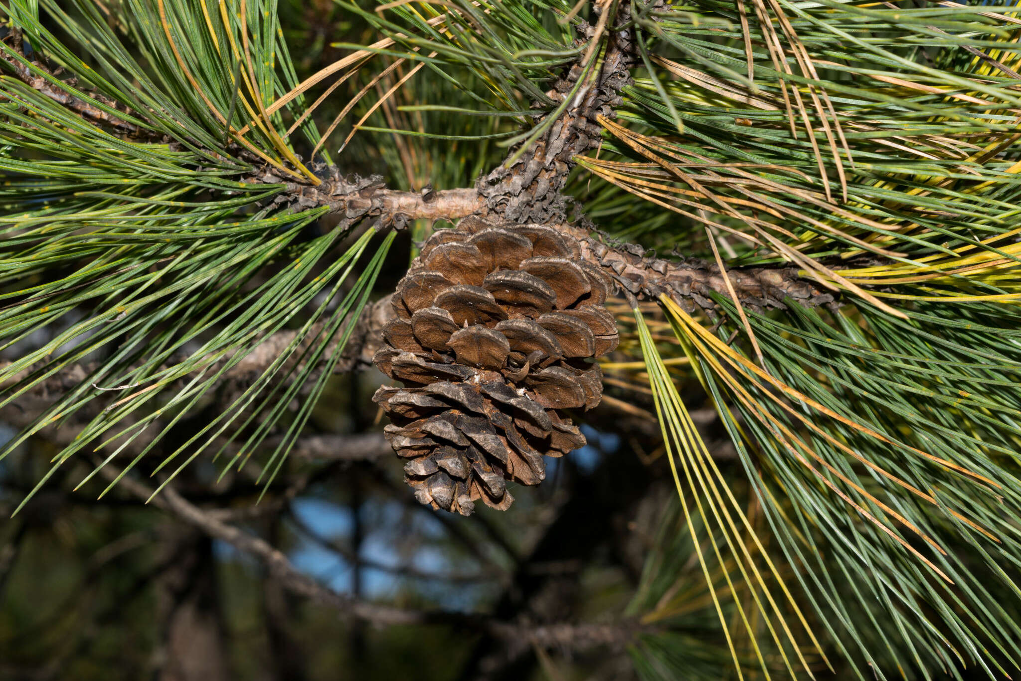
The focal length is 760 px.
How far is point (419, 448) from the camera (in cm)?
23.9
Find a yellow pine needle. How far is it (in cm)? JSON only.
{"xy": [811, 425], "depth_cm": 23.1}
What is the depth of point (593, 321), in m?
0.23
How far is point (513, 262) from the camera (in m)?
0.23
